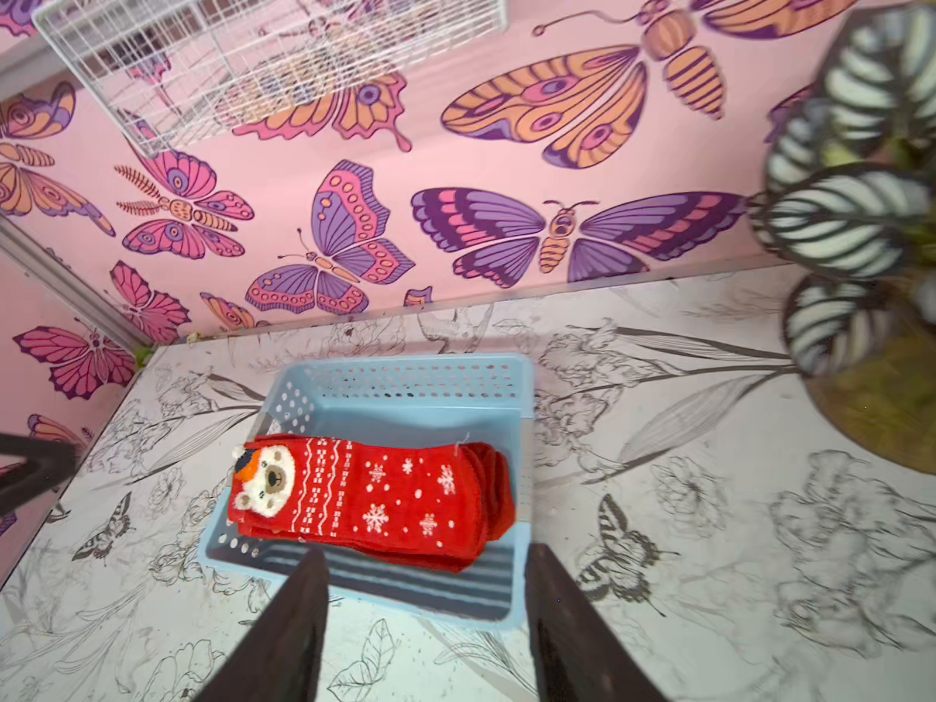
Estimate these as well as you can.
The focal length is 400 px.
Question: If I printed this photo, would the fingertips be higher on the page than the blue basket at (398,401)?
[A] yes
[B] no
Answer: B

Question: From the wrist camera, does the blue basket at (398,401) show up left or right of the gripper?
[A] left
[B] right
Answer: A

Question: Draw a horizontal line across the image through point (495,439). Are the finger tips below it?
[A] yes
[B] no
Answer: A

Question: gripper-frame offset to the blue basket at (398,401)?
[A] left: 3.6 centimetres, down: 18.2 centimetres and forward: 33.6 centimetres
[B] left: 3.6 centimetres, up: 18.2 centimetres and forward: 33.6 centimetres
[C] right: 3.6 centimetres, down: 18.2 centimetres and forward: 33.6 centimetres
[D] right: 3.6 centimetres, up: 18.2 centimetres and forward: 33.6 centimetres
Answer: A

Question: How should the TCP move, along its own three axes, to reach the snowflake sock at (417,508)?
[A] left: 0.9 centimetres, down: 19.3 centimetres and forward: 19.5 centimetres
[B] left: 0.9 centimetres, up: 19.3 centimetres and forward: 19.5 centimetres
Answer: A

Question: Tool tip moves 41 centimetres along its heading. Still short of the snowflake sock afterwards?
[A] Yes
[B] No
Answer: B

